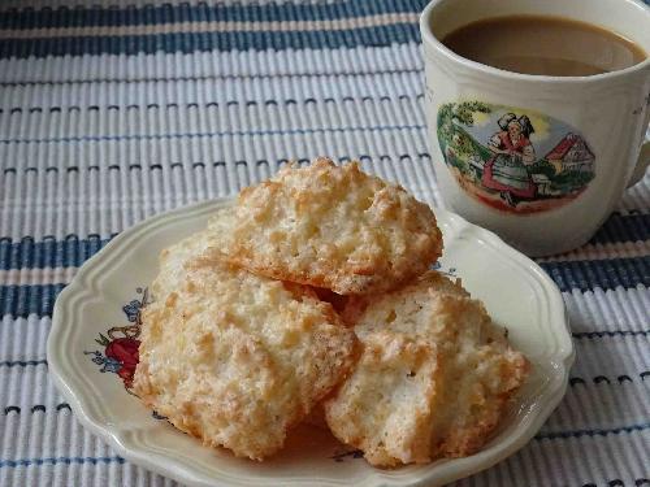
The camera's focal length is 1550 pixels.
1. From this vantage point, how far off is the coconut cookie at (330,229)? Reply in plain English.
45.3 centimetres from the camera.
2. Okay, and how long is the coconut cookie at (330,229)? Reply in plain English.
My estimate is 6.7 centimetres.
